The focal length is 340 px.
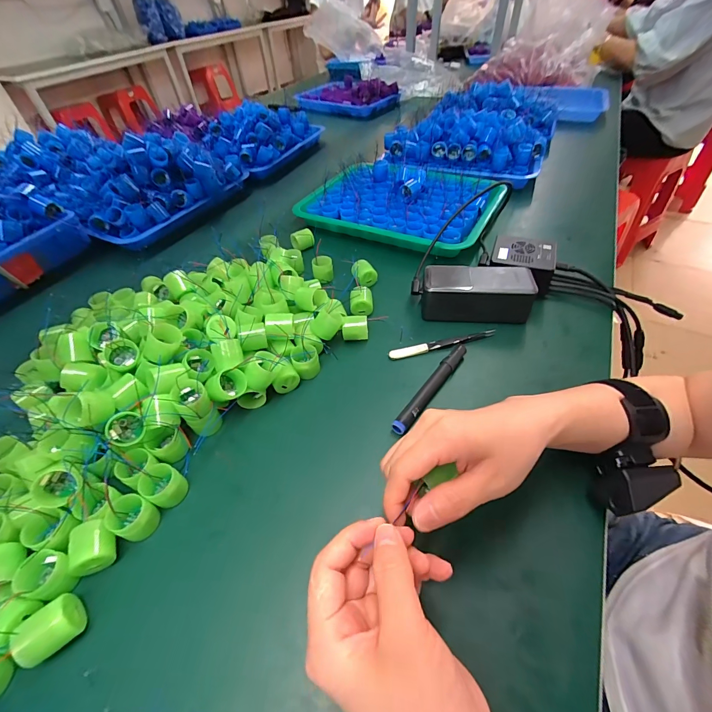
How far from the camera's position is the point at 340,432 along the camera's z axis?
13.89 inches

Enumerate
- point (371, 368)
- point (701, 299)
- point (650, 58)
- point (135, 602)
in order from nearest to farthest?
point (135, 602) → point (371, 368) → point (650, 58) → point (701, 299)

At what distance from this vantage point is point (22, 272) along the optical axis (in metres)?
0.520

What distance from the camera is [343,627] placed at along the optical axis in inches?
6.63

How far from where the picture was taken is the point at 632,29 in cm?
148.0

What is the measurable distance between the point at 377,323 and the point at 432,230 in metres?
0.210

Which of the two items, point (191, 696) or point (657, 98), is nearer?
point (191, 696)

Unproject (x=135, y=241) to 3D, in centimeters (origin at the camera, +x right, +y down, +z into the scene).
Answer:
(-37.0, -19.2, 57.6)

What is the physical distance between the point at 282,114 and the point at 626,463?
3.223 feet

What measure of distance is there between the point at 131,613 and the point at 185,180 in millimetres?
655

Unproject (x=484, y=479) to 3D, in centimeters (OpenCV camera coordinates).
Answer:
(7.7, 7.4, 20.5)

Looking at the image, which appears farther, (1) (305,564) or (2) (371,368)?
(2) (371,368)

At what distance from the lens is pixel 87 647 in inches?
9.31

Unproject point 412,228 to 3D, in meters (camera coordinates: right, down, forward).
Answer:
(0.088, -0.199, 0.534)

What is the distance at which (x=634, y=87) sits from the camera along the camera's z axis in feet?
4.433

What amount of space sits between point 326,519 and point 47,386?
0.334 meters

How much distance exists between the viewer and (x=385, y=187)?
24.90 inches

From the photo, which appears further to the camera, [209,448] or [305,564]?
[209,448]

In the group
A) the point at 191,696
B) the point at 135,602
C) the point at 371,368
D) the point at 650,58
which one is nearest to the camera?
the point at 191,696

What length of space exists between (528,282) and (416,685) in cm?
37.9

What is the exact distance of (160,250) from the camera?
60.1cm

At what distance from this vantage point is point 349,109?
109.7cm

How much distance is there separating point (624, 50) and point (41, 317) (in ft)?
7.265
